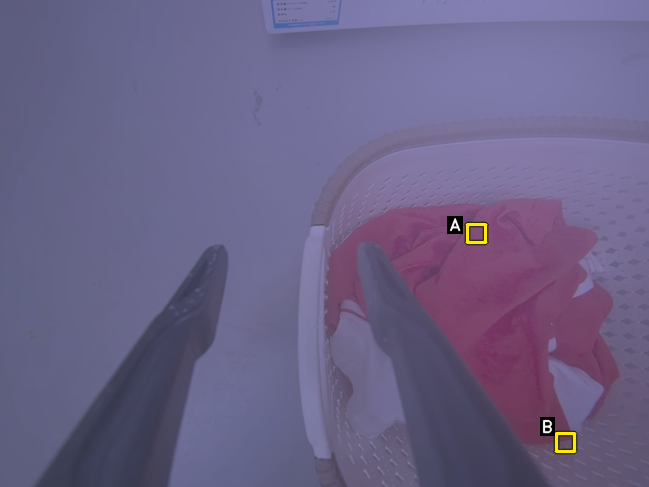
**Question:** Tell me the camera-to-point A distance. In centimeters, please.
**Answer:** 29.5 centimetres

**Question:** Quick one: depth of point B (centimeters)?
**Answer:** 28.4 centimetres

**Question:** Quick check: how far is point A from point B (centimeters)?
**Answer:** 18.8 centimetres

